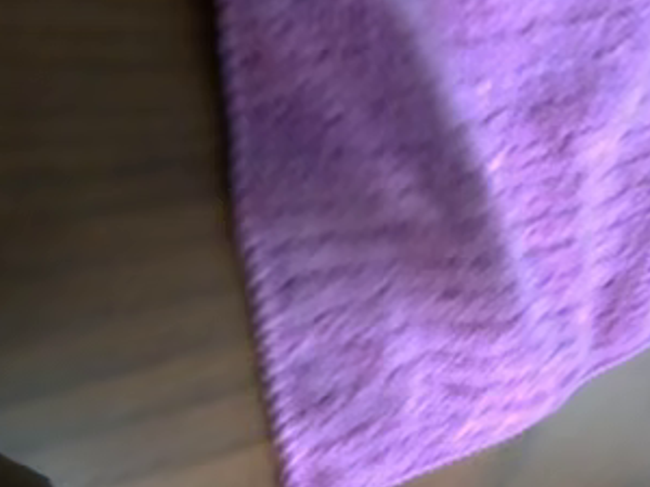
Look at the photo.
Estimate how far from the lens point (627, 278) is. In centimetres, please.
=> 17.1
What's the camera depth reading for point (369, 122)? In centimetres, please.
=> 11.6
Could you estimate how far point (475, 46) is from the camera? In centimetres, please.
=> 12.9
Say the depth of point (27, 418). In centimetres, please.
=> 9.3
